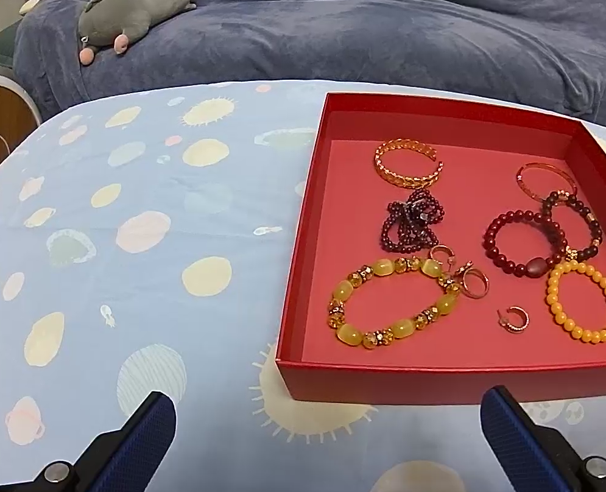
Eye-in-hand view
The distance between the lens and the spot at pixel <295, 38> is 78 cm.
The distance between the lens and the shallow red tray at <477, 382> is 14 cm.
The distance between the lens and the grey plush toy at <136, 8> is 84 cm.
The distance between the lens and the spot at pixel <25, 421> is 18 cm.
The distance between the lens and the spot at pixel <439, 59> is 72 cm.
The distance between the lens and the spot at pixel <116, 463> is 6 cm.
